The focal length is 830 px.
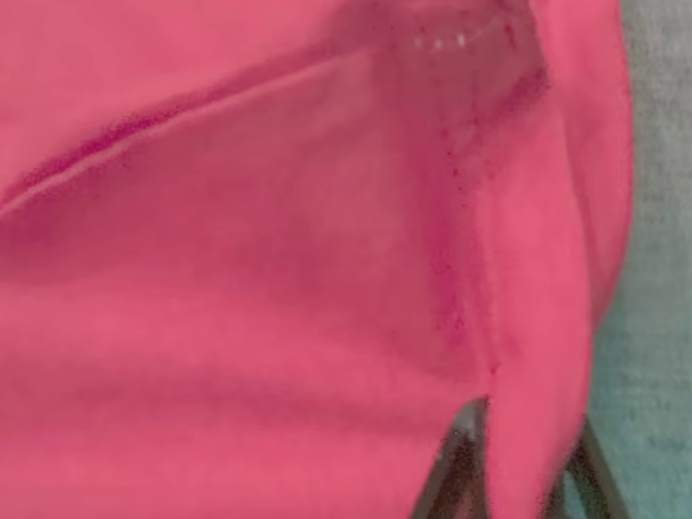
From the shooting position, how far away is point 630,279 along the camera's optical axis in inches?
4.64

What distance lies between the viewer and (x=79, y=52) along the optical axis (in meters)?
0.159

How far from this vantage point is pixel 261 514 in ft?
0.341

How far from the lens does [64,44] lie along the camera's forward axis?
16.1cm

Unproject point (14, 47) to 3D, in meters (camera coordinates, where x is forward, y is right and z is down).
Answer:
(0.162, -0.057, -0.036)

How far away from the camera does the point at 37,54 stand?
0.525 feet

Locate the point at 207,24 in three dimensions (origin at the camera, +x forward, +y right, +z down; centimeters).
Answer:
(15.8, -2.3, -4.1)

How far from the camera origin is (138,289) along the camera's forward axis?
12.3cm

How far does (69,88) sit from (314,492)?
0.087 metres

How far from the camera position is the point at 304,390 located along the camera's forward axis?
110 millimetres

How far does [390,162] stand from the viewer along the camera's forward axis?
113 mm

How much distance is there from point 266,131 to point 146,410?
0.040 metres

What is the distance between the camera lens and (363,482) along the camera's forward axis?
0.337 feet

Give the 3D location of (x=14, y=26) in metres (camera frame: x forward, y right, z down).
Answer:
(0.165, -0.058, -0.041)

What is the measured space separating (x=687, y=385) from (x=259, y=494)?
59 millimetres

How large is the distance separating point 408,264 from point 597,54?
51 mm

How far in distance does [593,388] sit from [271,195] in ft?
0.167
